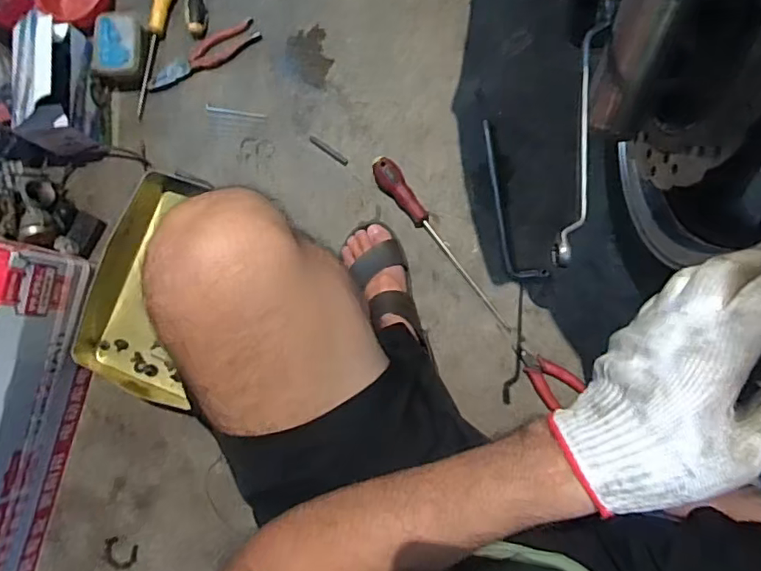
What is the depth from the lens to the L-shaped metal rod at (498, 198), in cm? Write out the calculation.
Opposite edges: (483, 120), (544, 277)
Physical span parallel to the image plane ≈ 24.7 cm
Span in pixels = √((544 − 483)² + (277 − 120)²) = 168 px
Focal length ≈ 540 px
Distance = focal length × physical span / span in pixels = 540 × 24.7 / 168 = 79.4 cm
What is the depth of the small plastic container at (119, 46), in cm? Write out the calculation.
Opposite edges: (120, 12), (120, 90)
Physical span parallel to the image plane ≈ 12.4 cm
Span in pixels = 90 − 12 = 78 px
Distance = focal length × physical span / span in pixels = 540 × 12.4 / 78 = 85.8 cm
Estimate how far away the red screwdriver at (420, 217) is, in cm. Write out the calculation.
Opposite edges: (385, 157), (508, 333)
Physical span parallel to the image plane ≈ 31.1 cm
Span in pixels = √((508 − 385)² + (333 − 157)²) = 215 px
Distance = focal length × physical span / span in pixels = 540 × 31.1 / 215 = 78.1 cm
